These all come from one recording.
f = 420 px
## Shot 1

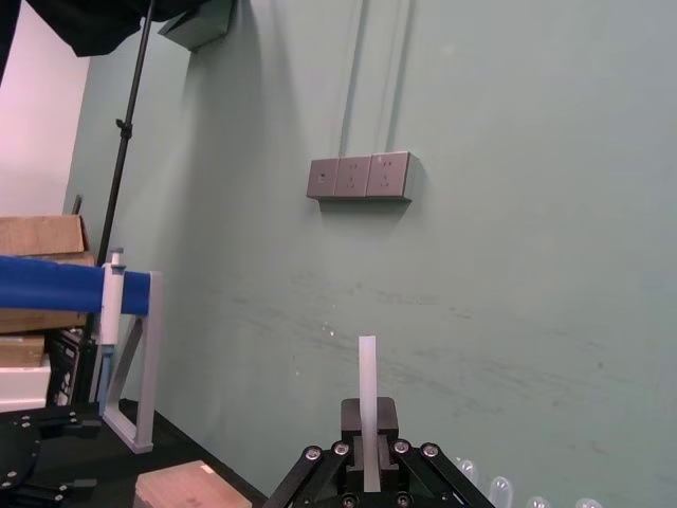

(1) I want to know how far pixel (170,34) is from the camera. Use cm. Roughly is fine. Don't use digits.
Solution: one hundred forty-two centimetres
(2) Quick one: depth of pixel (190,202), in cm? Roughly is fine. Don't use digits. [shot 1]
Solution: one hundred thirty-seven centimetres
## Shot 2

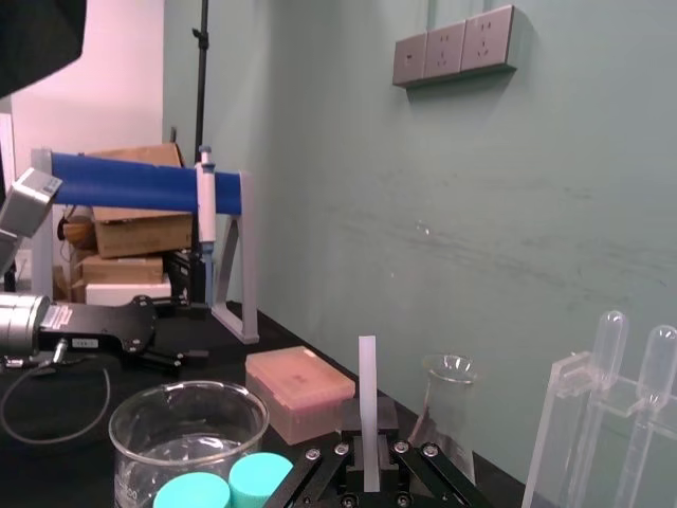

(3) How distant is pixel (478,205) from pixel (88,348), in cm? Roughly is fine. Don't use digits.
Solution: sixty-three centimetres
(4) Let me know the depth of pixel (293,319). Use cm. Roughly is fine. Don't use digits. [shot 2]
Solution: one hundred thirty centimetres
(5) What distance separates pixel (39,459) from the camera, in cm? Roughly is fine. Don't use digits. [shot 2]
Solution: thirty-eight centimetres
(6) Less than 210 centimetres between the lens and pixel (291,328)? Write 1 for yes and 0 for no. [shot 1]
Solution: 1
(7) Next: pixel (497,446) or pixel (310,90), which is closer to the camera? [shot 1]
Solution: pixel (497,446)
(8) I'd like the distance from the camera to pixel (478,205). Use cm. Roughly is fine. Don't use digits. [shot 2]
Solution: seventy-five centimetres
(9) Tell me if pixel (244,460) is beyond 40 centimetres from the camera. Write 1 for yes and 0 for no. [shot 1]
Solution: 1
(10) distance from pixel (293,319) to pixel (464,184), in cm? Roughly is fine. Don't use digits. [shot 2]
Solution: seventy-two centimetres
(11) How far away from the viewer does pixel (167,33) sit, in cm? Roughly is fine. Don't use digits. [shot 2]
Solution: two hundred thirty-one centimetres
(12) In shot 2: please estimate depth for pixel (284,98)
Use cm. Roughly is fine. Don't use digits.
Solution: one hundred twenty-eight centimetres
